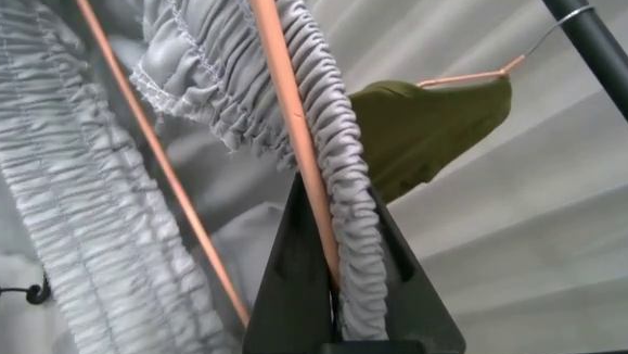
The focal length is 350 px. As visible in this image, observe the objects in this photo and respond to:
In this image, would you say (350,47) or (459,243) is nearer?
(459,243)

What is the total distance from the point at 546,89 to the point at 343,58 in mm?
692

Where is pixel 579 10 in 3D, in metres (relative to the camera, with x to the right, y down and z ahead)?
(0.329, -0.207, 0.443)

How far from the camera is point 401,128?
0.444 m

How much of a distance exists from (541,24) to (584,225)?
49.5cm

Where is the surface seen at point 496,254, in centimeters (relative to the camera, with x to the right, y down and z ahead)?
(49.6, 21.2, 96.4)

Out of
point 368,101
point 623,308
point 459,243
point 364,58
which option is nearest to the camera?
point 368,101

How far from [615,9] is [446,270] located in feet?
2.479

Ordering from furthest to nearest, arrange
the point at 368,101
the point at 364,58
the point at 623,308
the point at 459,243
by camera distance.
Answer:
the point at 364,58, the point at 459,243, the point at 623,308, the point at 368,101

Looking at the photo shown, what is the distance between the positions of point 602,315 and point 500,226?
28.7 cm

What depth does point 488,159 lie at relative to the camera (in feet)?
3.247

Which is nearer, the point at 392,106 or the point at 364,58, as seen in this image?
the point at 392,106

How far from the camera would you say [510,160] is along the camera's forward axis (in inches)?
37.02

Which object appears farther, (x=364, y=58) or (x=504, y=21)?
(x=364, y=58)

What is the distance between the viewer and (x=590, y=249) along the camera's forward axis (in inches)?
32.49

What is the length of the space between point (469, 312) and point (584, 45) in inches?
32.56

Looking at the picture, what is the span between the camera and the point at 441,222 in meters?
1.071

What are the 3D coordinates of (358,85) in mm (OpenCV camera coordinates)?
(162, -339, 1308)

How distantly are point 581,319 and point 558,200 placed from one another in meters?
0.298

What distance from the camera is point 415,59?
113.1cm

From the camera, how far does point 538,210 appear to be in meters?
0.877

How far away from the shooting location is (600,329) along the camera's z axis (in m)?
0.832

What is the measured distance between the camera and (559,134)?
2.818 ft
